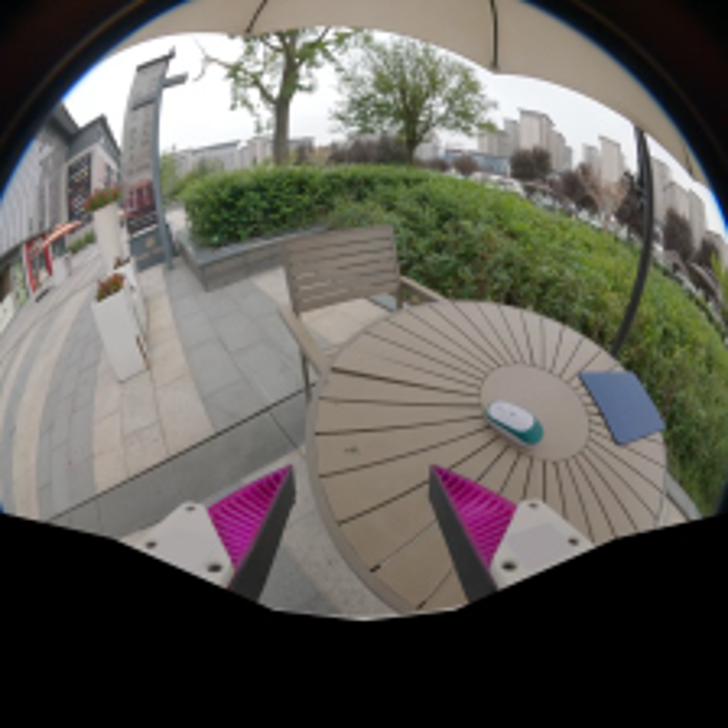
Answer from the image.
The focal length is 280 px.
(1) What's the z-distance of the spot at (320, 323) from the camera? In meters, please.
Solution: 2.09 metres
(2) What's the z-distance of the mouse at (515, 420) from the camera? In meters, please.
Solution: 0.39 metres
(3) What's the z-distance of the slatted round table at (424, 424) from the camera? In meters, please.
Solution: 0.42 metres
(4) What's the z-distance of the spot at (131, 313) from the camera? In meters, please.
Solution: 1.45 metres
